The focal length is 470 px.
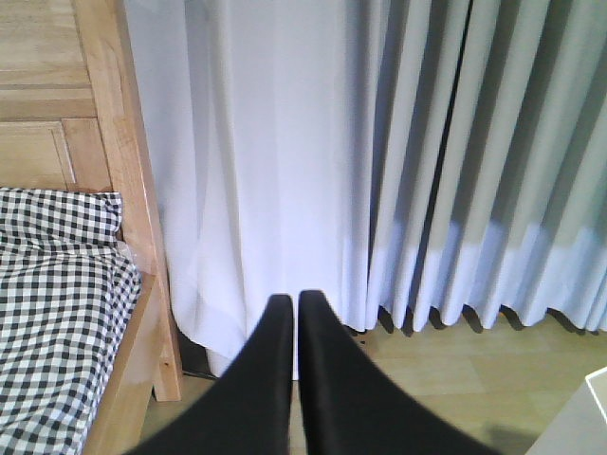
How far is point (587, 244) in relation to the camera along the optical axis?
4.324 feet

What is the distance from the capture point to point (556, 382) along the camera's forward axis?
1.28m

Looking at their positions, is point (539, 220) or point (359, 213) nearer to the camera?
point (359, 213)

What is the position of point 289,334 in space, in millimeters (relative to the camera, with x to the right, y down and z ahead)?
(-1, 26, 95)

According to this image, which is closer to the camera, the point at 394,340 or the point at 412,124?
the point at 412,124

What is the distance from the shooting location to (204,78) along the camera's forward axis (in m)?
0.95

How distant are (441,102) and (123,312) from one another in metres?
0.79

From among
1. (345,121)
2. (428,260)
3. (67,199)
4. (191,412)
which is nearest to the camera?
(191,412)

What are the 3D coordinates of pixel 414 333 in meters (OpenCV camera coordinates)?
(0.364, 0.382, 1.435)

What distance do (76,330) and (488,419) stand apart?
1.00m

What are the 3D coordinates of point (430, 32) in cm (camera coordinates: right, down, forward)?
(29.3, -38.0, 102.7)

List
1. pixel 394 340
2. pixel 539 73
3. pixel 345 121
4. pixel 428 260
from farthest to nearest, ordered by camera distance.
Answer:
1. pixel 394 340
2. pixel 428 260
3. pixel 539 73
4. pixel 345 121

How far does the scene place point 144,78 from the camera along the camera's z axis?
3.046ft

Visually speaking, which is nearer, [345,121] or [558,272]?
[345,121]

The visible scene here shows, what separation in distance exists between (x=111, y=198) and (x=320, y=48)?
493 millimetres

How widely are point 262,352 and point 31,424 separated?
610mm

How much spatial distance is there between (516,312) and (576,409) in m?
1.08

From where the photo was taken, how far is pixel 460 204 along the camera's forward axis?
124.6 cm

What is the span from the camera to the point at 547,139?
3.660ft

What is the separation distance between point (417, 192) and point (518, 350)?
1.971 feet

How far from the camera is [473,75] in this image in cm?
102.3

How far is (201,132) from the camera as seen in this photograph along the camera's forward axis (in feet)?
3.25

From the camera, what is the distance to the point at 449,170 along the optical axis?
1.13 metres
